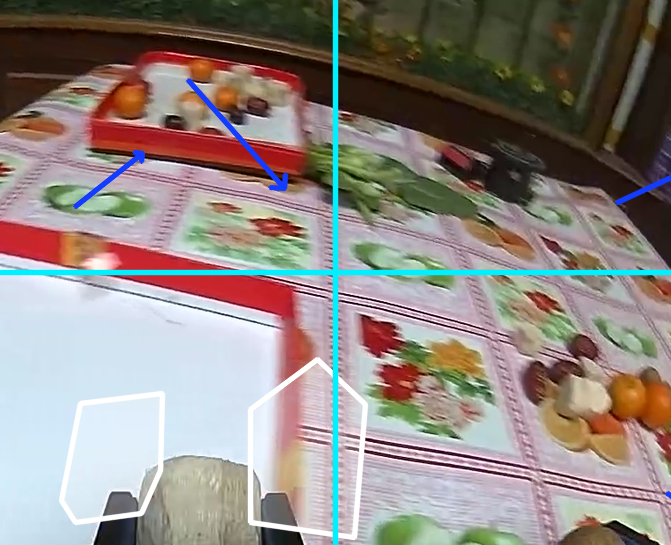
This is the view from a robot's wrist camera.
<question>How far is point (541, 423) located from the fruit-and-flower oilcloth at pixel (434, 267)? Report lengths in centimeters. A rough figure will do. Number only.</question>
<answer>14</answer>
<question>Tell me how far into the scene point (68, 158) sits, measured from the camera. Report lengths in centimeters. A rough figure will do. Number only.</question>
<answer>37</answer>
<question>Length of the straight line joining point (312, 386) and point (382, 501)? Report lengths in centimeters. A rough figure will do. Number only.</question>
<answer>6</answer>
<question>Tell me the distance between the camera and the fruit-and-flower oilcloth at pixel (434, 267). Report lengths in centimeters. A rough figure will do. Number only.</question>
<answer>38</answer>
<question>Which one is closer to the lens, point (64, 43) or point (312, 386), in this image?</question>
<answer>point (312, 386)</answer>
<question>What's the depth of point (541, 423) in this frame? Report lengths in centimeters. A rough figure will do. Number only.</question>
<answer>28</answer>
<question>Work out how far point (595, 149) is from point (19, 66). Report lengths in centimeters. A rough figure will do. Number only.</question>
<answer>140</answer>
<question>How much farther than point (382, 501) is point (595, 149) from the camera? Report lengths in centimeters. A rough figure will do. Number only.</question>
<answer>109</answer>
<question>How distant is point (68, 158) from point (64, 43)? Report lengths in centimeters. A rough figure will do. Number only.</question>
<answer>86</answer>
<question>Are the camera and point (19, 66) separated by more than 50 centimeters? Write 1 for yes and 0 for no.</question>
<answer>1</answer>
